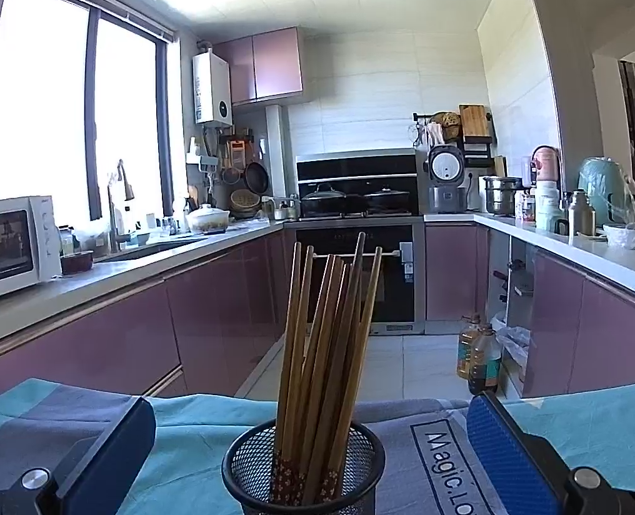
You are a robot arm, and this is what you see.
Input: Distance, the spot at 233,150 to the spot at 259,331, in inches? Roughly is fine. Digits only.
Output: 56
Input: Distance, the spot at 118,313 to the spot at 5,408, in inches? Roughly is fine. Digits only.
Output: 22
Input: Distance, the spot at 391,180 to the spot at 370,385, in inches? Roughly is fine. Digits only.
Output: 56
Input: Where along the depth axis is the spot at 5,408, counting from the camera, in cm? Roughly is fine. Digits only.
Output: 36
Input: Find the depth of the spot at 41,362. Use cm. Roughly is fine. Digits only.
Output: 62
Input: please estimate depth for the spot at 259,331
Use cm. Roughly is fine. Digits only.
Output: 199
